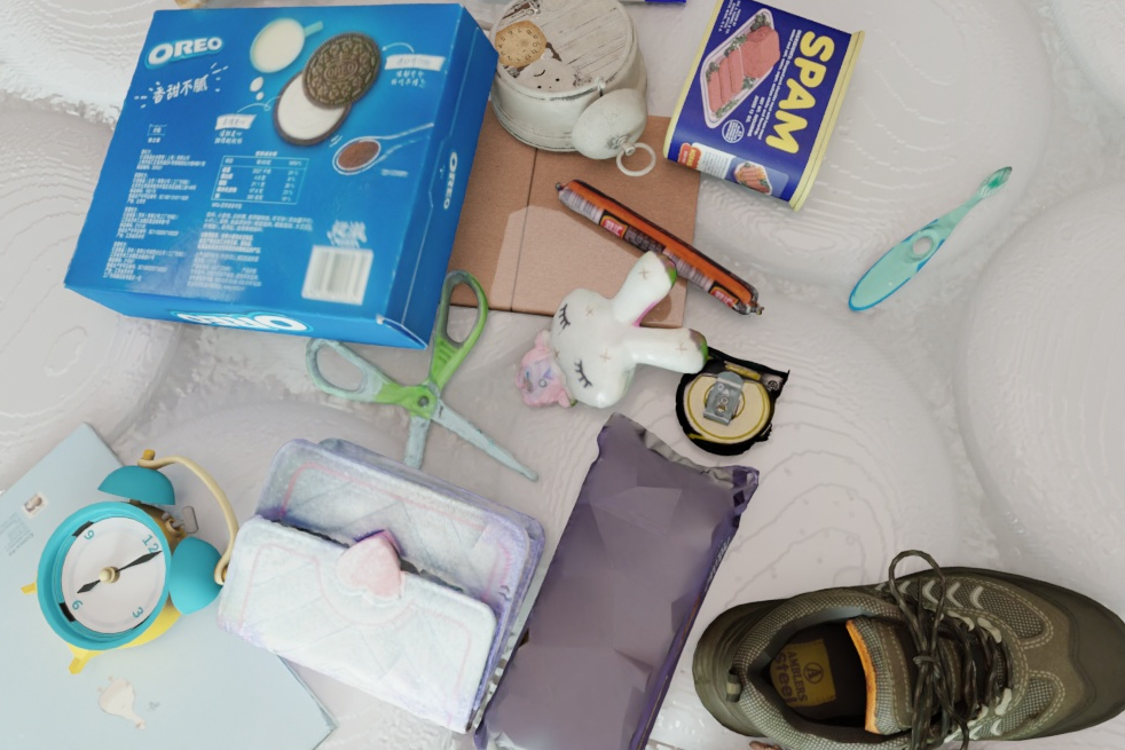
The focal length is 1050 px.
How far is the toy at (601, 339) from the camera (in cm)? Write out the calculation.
Edge pixels: (527, 404), (695, 330)
True span across the view ≈ 11.0 cm
Span in the image = √((695 − 527)² + (404 − 330)²) = 184 px
Distance = focal length × true span / span in the image = 1050 × 11.0 / 184 = 62.8 cm
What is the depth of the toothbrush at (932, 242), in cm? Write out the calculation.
Edge pixels: (850, 308), (1009, 167)
True span across the view ≈ 13.2 cm
Span in the image = √((1009 − 850)² + (308 − 167)²) = 213 px
Distance = focal length × true span / span in the image = 1050 × 13.2 / 213 = 65.1 cm
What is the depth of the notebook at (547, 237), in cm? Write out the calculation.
Edge pixels: (455, 235), (686, 292)
True span across the view ≈ 15.3 cm
Span in the image = √((686 − 455)² + (292 − 235)²) = 238 px
Distance = focal length × true span / span in the image = 1050 × 15.3 / 238 = 67.5 cm
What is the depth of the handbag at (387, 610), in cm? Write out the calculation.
Edge pixels: (242, 523), (516, 639)
True span across the view ≈ 16.8 cm
Span in the image = √((516 − 242)² + (639 − 523)²) = 298 px
Distance = focal length × true span / span in the image = 1050 × 16.8 / 298 = 59.2 cm
